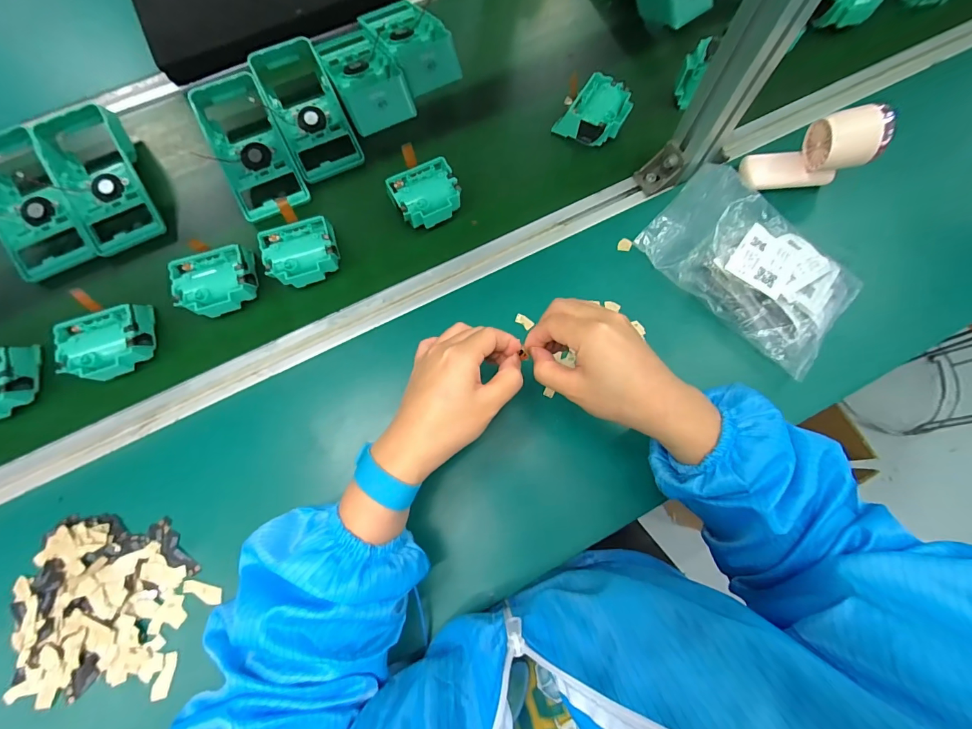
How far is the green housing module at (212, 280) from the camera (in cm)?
44.8
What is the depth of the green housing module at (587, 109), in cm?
51.1
